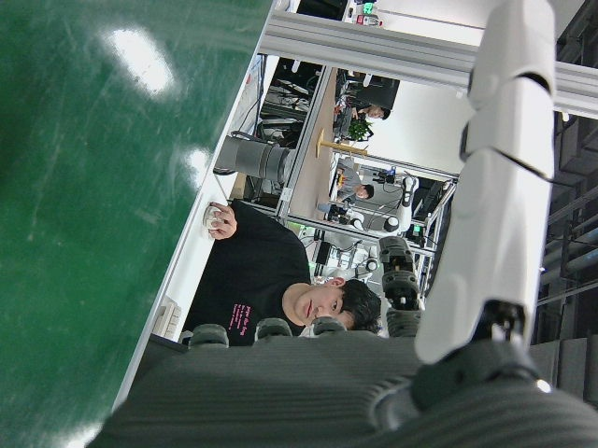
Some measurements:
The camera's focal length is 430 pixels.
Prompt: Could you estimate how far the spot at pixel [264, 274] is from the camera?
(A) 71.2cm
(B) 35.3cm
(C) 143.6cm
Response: (C) 143.6cm

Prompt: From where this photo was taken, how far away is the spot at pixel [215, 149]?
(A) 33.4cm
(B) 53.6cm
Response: (A) 33.4cm

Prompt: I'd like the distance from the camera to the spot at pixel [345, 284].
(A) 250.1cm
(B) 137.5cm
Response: (B) 137.5cm

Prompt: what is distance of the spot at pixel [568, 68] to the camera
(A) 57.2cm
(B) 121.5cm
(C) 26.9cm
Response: (A) 57.2cm

